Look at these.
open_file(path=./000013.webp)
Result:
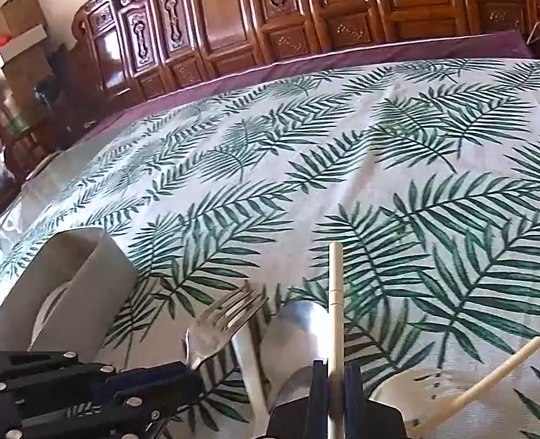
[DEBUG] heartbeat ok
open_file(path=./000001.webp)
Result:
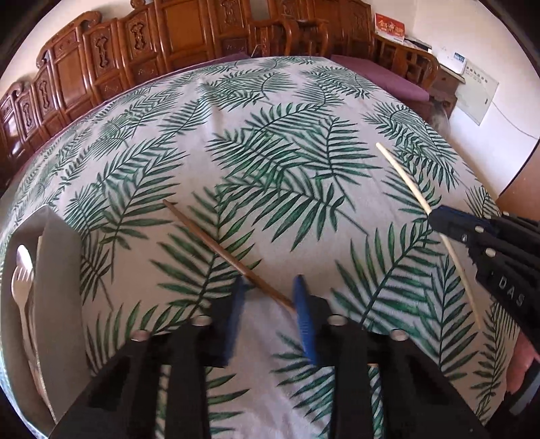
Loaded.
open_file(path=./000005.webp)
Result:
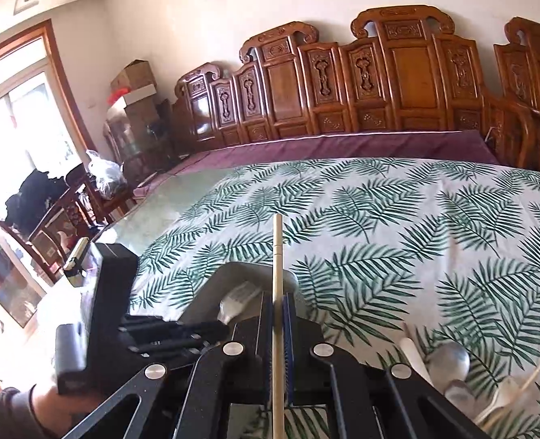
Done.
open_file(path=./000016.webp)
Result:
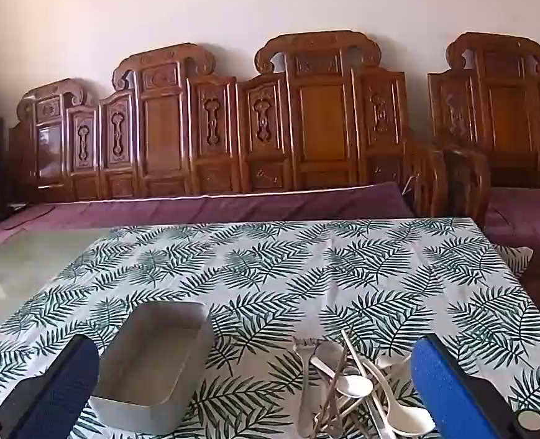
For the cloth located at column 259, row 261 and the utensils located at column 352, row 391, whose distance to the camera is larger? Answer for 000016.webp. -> the cloth
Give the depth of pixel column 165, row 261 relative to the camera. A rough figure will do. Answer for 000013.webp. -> 33 centimeters
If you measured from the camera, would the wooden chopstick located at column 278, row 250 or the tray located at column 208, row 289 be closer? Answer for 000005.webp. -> the wooden chopstick
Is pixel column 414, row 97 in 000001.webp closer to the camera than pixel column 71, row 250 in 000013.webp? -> no
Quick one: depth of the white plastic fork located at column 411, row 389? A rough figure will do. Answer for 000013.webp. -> 15 centimeters
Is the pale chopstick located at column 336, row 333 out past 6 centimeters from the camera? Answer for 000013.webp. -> yes
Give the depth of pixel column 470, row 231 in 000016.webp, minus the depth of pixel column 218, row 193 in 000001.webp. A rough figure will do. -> 63 centimeters
